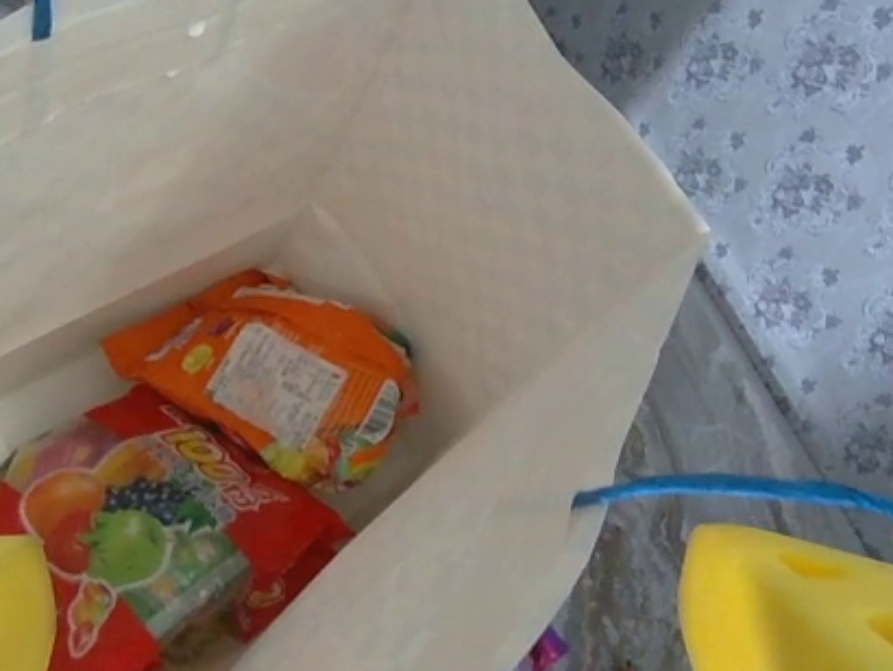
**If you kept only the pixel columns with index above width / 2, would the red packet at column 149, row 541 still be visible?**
no

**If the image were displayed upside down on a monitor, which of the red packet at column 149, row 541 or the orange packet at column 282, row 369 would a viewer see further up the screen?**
the red packet

